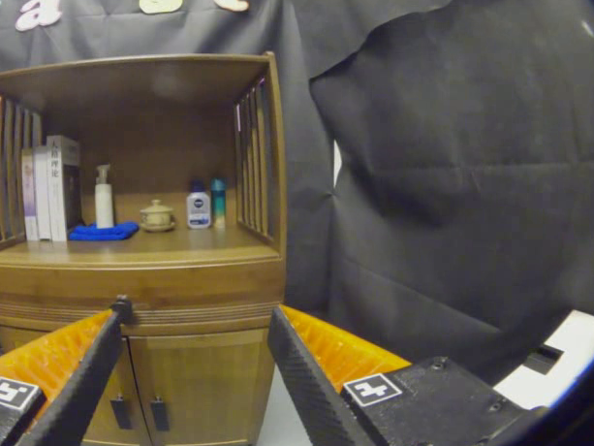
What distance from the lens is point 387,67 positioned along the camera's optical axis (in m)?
0.78

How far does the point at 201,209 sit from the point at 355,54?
2.473ft

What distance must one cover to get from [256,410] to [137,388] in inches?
11.08

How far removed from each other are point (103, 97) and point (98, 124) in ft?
0.51

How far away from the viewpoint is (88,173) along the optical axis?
26.52 inches

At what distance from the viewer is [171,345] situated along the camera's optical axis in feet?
1.59

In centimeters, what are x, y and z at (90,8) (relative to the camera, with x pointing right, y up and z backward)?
(-76.8, 103.2, -77.1)

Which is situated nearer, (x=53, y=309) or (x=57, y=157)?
(x=53, y=309)

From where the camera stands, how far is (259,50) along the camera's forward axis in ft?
3.57

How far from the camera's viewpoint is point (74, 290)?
40.2 cm

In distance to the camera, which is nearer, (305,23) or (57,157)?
(57,157)

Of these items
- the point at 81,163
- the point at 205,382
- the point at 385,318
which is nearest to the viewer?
the point at 205,382

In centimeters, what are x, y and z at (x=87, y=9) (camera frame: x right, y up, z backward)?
(-77.9, 102.6, -76.6)

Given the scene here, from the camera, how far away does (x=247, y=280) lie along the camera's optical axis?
51.3cm

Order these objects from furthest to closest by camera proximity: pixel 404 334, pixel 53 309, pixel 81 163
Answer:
pixel 404 334 → pixel 81 163 → pixel 53 309

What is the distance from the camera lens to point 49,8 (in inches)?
26.59

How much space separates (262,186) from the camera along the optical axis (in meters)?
0.61

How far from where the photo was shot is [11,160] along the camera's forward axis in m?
0.44

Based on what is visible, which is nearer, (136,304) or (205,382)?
(136,304)

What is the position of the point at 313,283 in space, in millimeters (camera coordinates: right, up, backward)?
(80, -287, -1288)

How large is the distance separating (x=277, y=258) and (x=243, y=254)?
0.194 ft

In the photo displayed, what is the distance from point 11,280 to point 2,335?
15.4cm

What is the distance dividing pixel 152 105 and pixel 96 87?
19.6 centimetres
